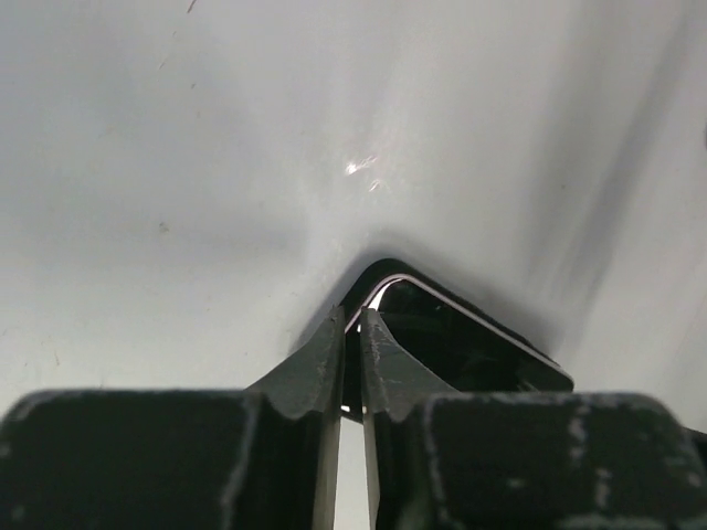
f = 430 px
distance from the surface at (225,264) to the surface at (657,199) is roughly 22.8 cm
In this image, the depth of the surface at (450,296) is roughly 19.6 cm.
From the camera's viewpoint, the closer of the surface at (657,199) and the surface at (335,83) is the surface at (335,83).
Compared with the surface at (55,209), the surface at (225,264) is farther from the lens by 2.5 cm.
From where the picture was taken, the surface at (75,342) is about 15.9 cm away.
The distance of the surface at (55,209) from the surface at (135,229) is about 2.4 cm.
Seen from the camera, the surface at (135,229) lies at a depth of 15.2 cm.
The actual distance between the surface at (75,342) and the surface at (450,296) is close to 15.3 cm.
